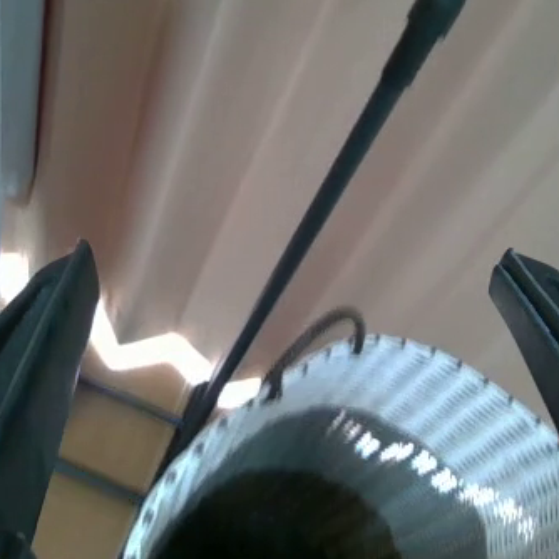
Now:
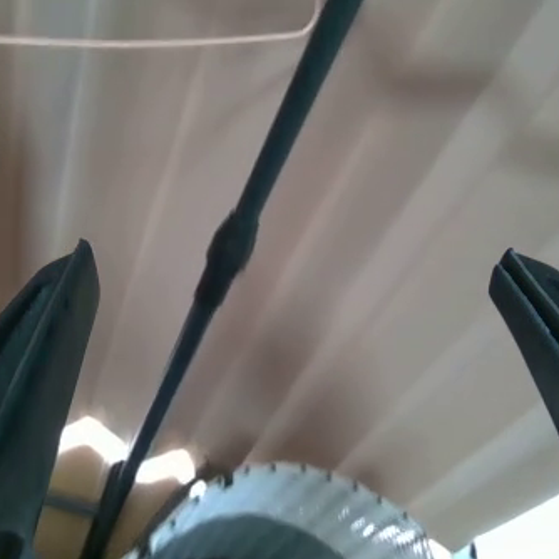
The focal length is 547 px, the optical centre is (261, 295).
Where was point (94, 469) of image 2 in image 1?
[175, 387]
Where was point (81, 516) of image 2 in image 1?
[163, 424]
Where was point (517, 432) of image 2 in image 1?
out of view
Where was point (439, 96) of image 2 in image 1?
out of view
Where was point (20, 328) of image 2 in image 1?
on the gripper
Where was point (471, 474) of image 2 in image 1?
out of view
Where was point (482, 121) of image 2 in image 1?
out of view
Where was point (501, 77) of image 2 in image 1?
out of view
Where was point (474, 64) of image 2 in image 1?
out of view
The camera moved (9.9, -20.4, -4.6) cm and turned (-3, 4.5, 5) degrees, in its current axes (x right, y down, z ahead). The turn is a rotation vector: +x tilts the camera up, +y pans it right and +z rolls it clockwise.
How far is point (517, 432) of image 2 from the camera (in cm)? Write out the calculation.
In image 1: out of view, so can't triangulate
Estimated depth ≈ 85.6 cm
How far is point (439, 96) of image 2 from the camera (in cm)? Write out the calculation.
In image 1: out of view, so can't triangulate
Estimated depth ≈ 48.1 cm
